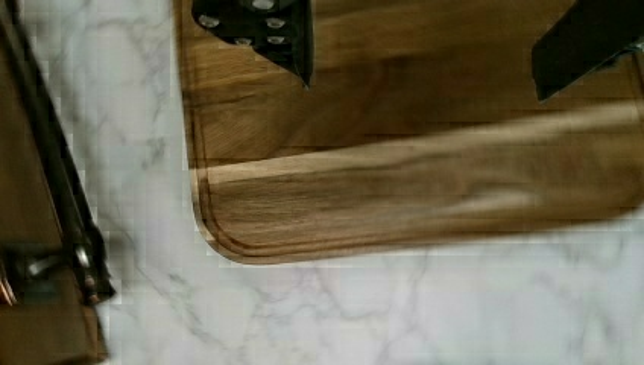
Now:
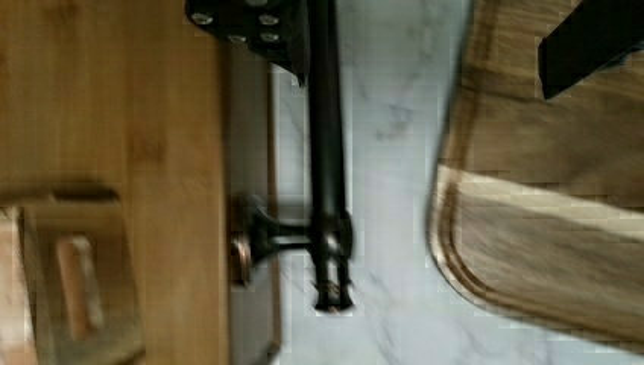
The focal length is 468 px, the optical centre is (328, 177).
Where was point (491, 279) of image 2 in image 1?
[251, 238]
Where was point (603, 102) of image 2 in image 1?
[289, 81]
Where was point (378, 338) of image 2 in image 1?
[190, 323]
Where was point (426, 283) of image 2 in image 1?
[213, 264]
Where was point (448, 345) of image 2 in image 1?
[246, 306]
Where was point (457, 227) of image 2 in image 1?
[216, 210]
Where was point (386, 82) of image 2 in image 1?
[137, 124]
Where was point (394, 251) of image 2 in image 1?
[181, 249]
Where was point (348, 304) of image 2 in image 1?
[111, 292]
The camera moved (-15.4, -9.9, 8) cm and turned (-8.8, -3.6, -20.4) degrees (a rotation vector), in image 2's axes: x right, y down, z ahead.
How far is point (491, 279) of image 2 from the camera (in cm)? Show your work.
In image 1: (251, 238)
Lens distortion: small
Corrected for the turn = (251, 238) rotated by (8.8, 3.6, 20.4) degrees = (277, 142)
Shift in x = 277 - 491 = -214 px
Pixels from centre = 277 - 328 = -51 px
Depth = (focal length * move right - pixels from centre * move ahead) / shift = (468 * (-15.4) - (-51) * 8) / (-214) = (-7207.2 - (-408)) / (-214) = -6799.2 / (-214) = 31.8 cm
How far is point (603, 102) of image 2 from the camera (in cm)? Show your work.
In image 1: (289, 81)
Lens distortion: small
Corrected for the turn = (289, 81) rotated by (8.8, 3.6, 20.4) degrees = (367, 2)
Shift in x = 367 - 603 = -236 px
Pixels from centre = 367 - 328 = 39 px
Depth = (focal length * move right - pixels from centre * move ahead) / shift = (468 * (-15.4) - 39 * 8) / (-236) = (-7207.2 - 312) / (-236) = -7519.2 / (-236) = 31.9 cm
